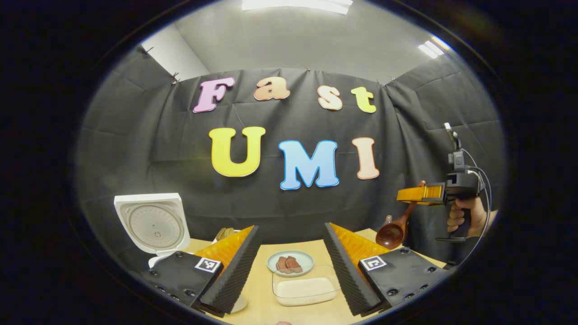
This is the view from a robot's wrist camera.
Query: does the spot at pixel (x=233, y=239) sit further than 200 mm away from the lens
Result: No.
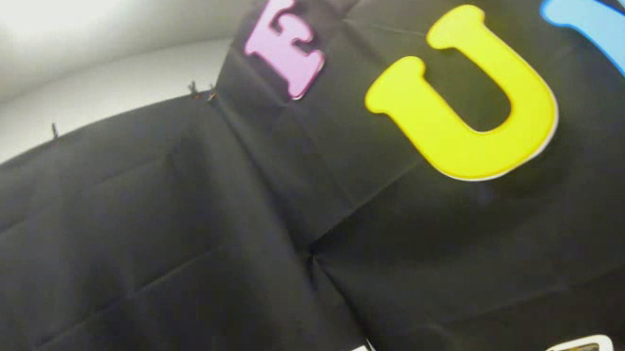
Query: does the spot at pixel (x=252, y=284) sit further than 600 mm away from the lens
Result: Yes.
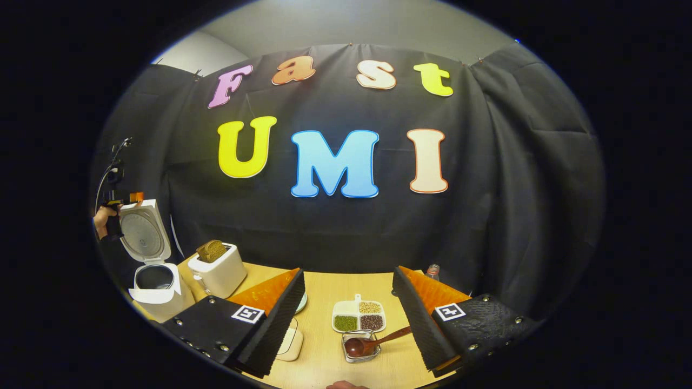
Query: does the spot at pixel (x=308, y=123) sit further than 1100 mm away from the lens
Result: No.
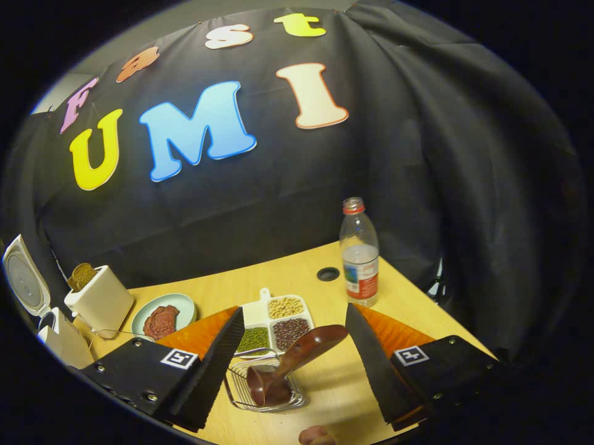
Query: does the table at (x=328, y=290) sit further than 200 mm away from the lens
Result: Yes.
